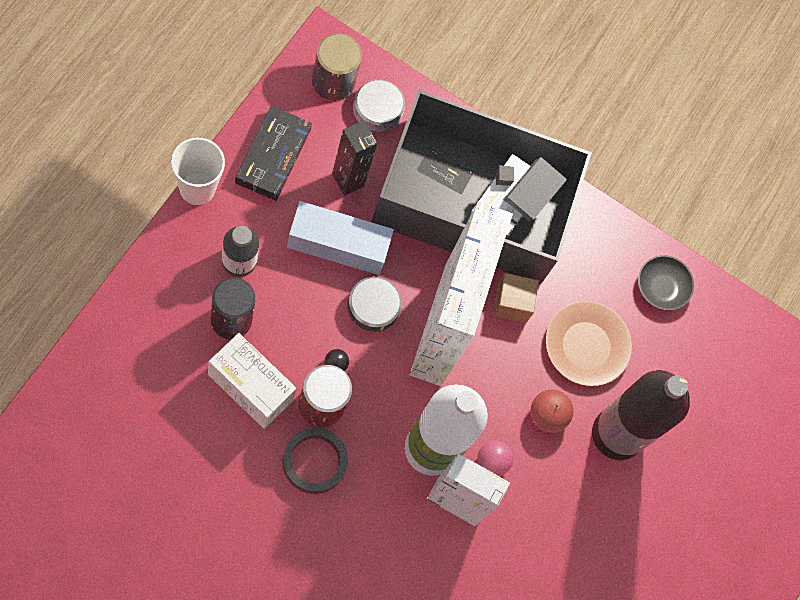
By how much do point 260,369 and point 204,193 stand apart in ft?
1.004

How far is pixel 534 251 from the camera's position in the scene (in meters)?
2.413

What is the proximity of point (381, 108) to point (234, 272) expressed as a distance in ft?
1.236

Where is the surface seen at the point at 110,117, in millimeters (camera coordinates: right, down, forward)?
(-629, -396, 3310)

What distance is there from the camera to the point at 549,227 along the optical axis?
2.557 meters

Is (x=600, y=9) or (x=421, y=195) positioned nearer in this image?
(x=421, y=195)

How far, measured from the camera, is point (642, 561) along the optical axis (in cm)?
240.8

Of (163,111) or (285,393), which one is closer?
(285,393)

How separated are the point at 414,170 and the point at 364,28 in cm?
99.5

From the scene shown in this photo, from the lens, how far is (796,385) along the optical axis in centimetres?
253.5

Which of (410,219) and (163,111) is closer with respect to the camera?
(410,219)

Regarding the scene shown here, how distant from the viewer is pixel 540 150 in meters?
2.520

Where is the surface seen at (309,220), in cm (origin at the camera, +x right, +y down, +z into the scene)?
(-14.5, -12.7, 243.8)

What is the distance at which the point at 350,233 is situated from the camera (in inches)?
96.10

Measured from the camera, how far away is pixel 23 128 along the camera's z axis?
3.274m

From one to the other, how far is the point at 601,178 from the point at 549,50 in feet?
1.084

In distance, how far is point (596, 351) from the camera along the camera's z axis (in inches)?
98.43
